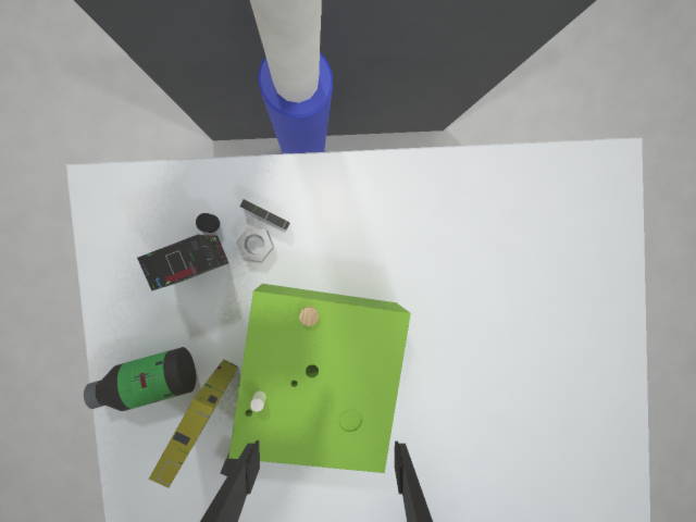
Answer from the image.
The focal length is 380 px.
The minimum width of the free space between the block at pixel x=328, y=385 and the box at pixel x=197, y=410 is 1.4 cm.
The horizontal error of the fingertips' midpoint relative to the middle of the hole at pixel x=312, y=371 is 6.4 cm.
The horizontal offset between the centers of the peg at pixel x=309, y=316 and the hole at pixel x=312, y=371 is 6.3 cm.
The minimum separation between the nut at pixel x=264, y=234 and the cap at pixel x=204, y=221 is 3.0 cm.
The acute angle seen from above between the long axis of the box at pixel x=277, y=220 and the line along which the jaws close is 27 deg.
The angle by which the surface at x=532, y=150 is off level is 0 deg.
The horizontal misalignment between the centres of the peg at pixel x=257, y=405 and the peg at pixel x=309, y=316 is 10.6 cm.
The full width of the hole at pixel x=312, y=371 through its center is 1.5 cm.
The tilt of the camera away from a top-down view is 6 deg.
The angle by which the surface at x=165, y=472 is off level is 0 deg.
